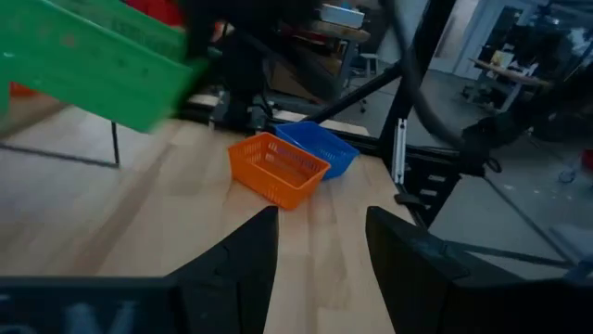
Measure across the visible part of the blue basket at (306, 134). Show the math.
Real size ~ 15.7 cm
Edges: (295, 122), (345, 169)
Apparent size = sqrt((345 - 295)**2 + (169 - 122)**2) = 69 px
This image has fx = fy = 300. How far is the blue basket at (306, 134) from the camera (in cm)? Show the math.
Depth = focal length * real size / apparent size = 300 * 15.7 / 69 = 68.3 cm
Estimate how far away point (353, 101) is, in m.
0.698
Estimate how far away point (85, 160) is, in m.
0.503
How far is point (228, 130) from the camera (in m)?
0.712
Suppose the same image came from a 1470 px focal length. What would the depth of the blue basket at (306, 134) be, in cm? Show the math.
Depth = focal length * real size / apparent size = 1470 * 15.7 / 69 = 334.5 cm
